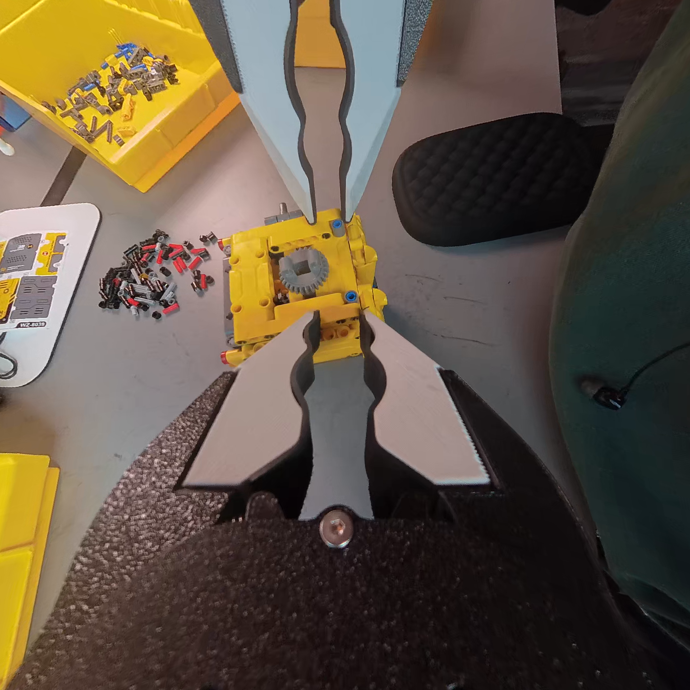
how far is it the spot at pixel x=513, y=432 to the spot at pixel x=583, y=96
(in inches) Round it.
The estimated distance from the spot at pixel x=583, y=96 to the spot at pixel x=513, y=432 is 72 in.
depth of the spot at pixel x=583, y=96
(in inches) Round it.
From the viewpoint of this photo, the spot at pixel x=583, y=96 is 48 in away.
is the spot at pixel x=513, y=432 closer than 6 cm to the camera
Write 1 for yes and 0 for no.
0
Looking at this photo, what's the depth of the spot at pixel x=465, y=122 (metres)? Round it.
The range from the camera to the spot at pixel x=465, y=122 is 0.32 m.
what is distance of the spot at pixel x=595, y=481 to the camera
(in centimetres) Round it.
In camera coordinates, the spot at pixel x=595, y=481 has a depth of 18 cm.
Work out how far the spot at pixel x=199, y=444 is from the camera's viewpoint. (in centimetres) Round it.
The estimated depth of the spot at pixel x=199, y=444 from the camera is 7 cm.
